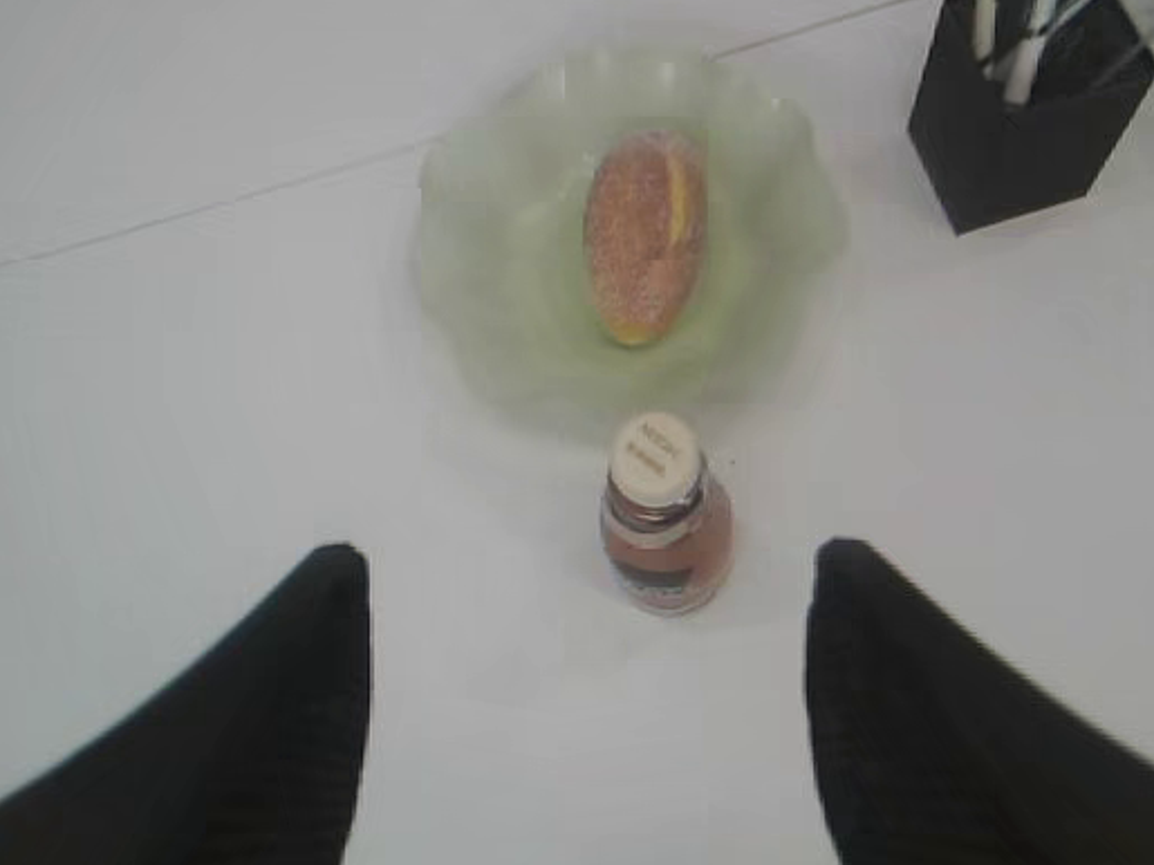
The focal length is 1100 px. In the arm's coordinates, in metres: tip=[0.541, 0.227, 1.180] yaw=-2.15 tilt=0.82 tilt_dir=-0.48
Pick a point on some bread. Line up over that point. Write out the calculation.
Bread: at (644, 238)
Going straight down, the gripper lands at: (672, 802)
Gap right in the image ≈ -0.003 m
Gap up in the image ≈ 0.250 m
Image right, in the arm's axes = (cos(yaw), sin(yaw)) = (cos(-2.15), sin(-2.15)) = (-0.547, -0.837)
Image up, in the arm's axes = (-sin(yaw), cos(yaw)) = (0.837, -0.547)
Move = gap right × image right + gap up × image up = -0.003 × (-0.547, -0.837) + 0.250 × (0.837, -0.547) = (0.211, -0.134) m
Goal = tip + move = (0.541, 0.227) + (0.211, -0.134) = (0.752, 0.093) m
Distance to move = √(0.211² + (-0.134)²) = 0.250 m
Lined up before moving (within 0.02 m)? 0.250 ≥ 0.02, so no
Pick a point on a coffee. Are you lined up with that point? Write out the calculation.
Coffee: at (666, 523)
Going straight down, the gripper lands at: (672, 802)
Gap right in the image ≈ 0.004 m
Gap up in the image ≈ 0.090 m
Image right, in the arm's axes = (cos(yaw), sin(yaw)) = (cos(-2.15), sin(-2.15)) = (-0.547, -0.837)
Image up, in the arm's axes = (-sin(yaw), cos(yaw)) = (0.837, -0.547)
Move = gap right × image right + gap up × image up = 0.004 × (-0.547, -0.837) + 0.090 × (0.837, -0.547) = (0.073, -0.053) m
Goal = tip + move = (0.541, 0.227) + (0.073, -0.053) = (0.614, 0.174) m
Distance to move = √(0.073² + (-0.053)²) = 0.090 m
Lined up (within 0.02 m)? 0.090 ≥ 0.02, so no
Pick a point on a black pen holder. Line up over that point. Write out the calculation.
Black pen holder: at (1025, 124)
Going straight down, the gripper lands at: (672, 802)
Gap right in the image ≈ 0.168 m
Gap up in the image ≈ 0.273 m
Image right, in the arm's axes = (cos(yaw), sin(yaw)) = (cos(-2.15), sin(-2.15)) = (-0.547, -0.837)
Image up, in the arm's axes = (-sin(yaw), cos(yaw)) = (0.837, -0.547)
Move = gap right × image right + gap up × image up = 0.168 × (-0.547, -0.837) + 0.273 × (0.837, -0.547) = (0.137, -0.290) m
Goal = tip + move = (0.541, 0.227) + (0.137, -0.290) = (0.678, -0.063) m
Distance to move = √(0.137² + (-0.290)²) = 0.321 m
Lined up before moving (within 0.02 m)? 0.321 ≥ 0.02, so no
